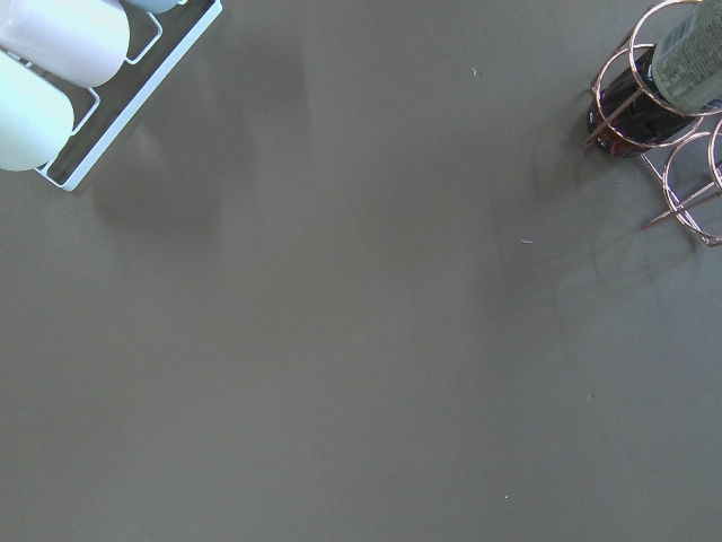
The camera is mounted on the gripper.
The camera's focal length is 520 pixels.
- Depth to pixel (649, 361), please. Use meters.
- It's 0.441 m away.
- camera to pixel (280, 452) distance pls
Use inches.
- Looks like 17.4 in.
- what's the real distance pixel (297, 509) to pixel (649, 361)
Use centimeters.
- Roughly 31.9 cm.
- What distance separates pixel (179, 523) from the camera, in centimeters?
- Depth: 43.6 cm.
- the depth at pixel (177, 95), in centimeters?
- Maybe 48.7 cm.
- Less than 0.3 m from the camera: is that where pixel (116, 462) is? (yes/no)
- No
